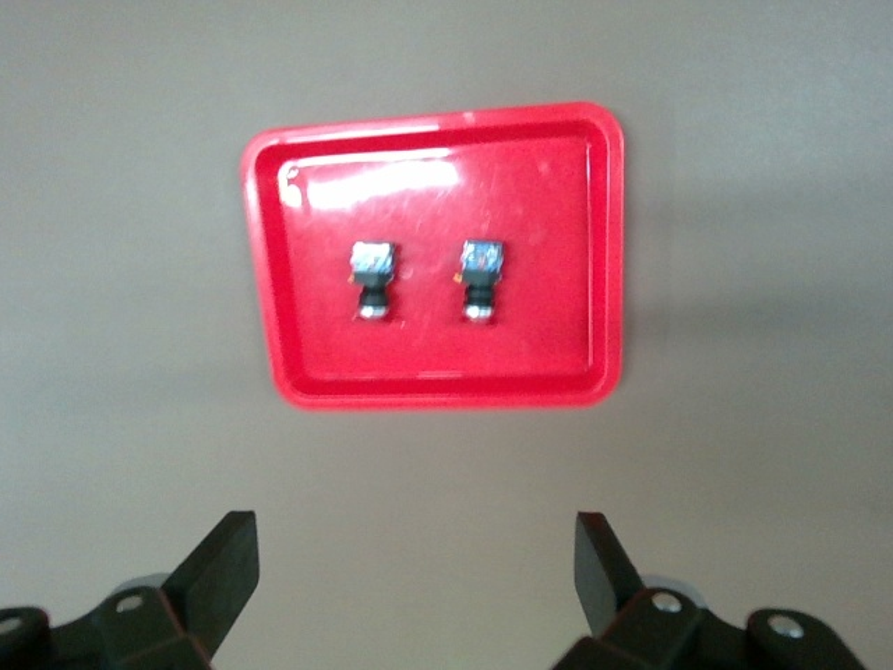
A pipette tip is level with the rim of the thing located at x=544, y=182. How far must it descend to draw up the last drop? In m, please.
0.027
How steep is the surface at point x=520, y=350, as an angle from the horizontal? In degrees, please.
1
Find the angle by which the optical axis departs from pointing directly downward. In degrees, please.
16
